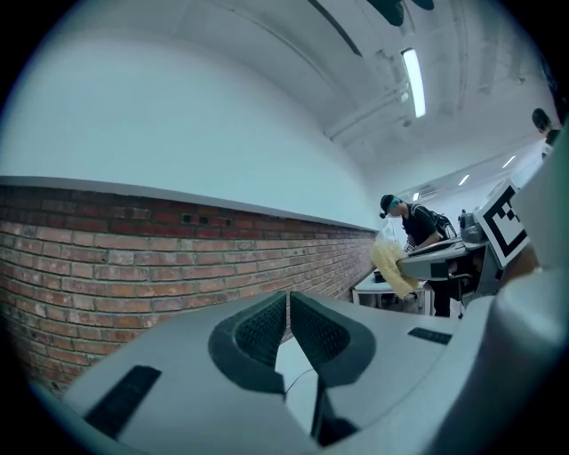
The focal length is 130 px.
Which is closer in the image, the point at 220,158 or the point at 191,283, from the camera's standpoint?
the point at 191,283

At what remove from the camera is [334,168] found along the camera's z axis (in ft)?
4.923

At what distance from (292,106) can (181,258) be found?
1.758m

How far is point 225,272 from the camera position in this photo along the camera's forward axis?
1.835 ft

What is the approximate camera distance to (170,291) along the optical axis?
38.6 cm

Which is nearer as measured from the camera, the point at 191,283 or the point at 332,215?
the point at 191,283

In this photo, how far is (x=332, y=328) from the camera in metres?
0.064

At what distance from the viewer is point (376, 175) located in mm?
2800

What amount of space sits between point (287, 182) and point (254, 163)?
0.770 feet

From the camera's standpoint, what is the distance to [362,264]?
1736 mm

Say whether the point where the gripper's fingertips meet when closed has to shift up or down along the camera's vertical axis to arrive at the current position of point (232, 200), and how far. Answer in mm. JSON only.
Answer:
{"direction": "up", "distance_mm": 157}

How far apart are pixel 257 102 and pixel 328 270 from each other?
1509mm

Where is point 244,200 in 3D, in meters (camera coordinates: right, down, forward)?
(-0.183, -0.110, 0.565)

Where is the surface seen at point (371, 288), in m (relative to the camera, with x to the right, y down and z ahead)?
(0.846, 0.627, 1.137)

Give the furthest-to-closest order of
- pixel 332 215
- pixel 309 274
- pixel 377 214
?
pixel 377 214
pixel 332 215
pixel 309 274

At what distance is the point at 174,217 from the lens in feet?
1.530

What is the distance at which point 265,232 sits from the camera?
2.524 feet

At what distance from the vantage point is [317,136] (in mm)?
1448

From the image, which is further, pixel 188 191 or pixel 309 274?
pixel 309 274

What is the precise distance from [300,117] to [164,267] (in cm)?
174.9

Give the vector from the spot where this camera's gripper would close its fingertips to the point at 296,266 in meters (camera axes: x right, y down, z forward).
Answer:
(0.061, 0.216, 0.756)

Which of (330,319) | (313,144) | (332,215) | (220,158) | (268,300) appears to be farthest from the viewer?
(313,144)

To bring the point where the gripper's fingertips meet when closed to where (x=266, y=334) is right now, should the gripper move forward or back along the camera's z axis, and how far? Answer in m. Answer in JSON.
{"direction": "back", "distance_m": 0.032}

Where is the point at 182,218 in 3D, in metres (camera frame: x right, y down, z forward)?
(-0.439, -0.031, 0.489)

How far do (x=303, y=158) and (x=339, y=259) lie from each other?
1010 millimetres

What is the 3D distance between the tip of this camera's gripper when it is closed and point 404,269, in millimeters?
165

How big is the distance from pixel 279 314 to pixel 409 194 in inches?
153.21
